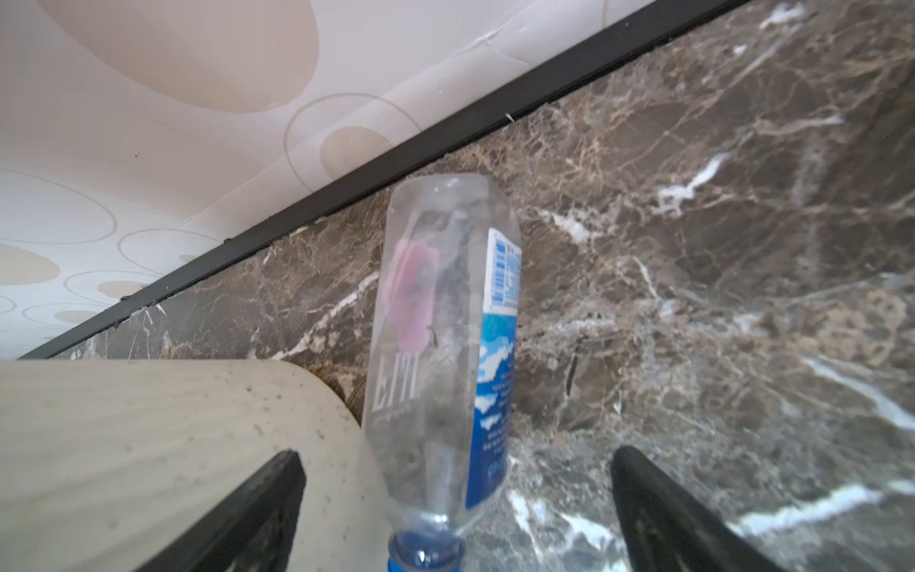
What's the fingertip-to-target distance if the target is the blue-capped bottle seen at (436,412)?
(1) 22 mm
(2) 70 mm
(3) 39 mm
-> 1
